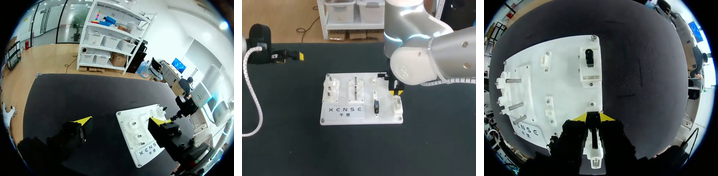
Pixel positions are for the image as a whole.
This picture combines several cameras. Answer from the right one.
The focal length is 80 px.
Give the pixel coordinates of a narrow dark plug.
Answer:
[592, 133]

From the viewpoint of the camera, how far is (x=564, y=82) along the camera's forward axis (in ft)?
0.40

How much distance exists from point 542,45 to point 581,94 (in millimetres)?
130

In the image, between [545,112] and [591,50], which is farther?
[545,112]

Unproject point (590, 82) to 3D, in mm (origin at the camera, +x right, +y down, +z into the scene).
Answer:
(-10, -5, 120)

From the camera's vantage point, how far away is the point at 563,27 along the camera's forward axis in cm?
12.2

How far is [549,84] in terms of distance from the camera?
11.9cm

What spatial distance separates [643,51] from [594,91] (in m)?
0.14

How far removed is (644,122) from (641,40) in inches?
7.84

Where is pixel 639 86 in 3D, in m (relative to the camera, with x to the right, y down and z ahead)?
(0.087, 0.002, 0.142)

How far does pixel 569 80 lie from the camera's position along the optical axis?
12.1cm

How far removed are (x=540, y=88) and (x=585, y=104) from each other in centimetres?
9.2

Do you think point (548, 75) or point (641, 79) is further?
point (641, 79)

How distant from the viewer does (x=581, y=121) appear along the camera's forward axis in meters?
0.07

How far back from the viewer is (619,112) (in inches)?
5.54

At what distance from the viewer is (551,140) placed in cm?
9.7

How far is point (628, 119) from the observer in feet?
0.47

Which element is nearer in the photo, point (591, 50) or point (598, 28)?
point (591, 50)
